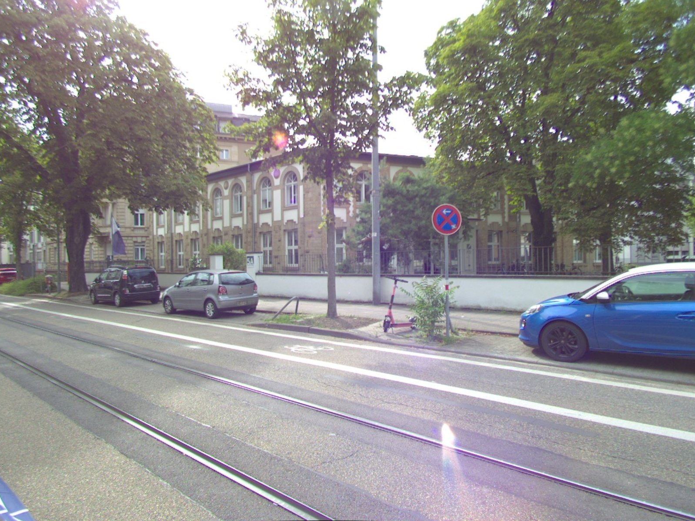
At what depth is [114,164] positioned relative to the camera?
1874 cm

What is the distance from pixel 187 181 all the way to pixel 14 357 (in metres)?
13.3

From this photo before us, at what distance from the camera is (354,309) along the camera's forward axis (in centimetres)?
1381

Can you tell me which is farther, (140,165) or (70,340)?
(140,165)

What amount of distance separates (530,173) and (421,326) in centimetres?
1276

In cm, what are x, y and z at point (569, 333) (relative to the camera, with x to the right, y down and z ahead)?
(344, 110, 692)

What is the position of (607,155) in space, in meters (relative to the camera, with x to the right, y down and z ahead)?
(9.09, -3.60, 15.64)

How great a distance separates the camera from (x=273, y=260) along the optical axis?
2745 centimetres

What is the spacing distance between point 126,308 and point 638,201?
2049cm

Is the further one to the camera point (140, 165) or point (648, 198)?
point (140, 165)

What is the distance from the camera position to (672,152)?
1421cm

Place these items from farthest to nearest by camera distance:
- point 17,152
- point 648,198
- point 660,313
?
point 17,152, point 648,198, point 660,313

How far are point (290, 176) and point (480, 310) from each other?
58.0ft

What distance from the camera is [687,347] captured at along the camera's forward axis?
19.5 ft

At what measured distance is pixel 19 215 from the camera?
29.3 m

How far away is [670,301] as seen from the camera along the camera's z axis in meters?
6.07

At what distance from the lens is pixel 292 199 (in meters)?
32.0

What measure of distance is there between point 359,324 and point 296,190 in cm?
1784

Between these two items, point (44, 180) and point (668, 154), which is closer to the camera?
point (668, 154)

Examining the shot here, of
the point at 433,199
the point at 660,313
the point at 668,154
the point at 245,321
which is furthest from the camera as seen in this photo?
the point at 433,199

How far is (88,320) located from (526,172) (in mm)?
17663

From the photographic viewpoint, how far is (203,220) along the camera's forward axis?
3244 cm

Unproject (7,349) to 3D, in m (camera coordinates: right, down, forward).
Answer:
(-6.37, 1.63, 7.83)
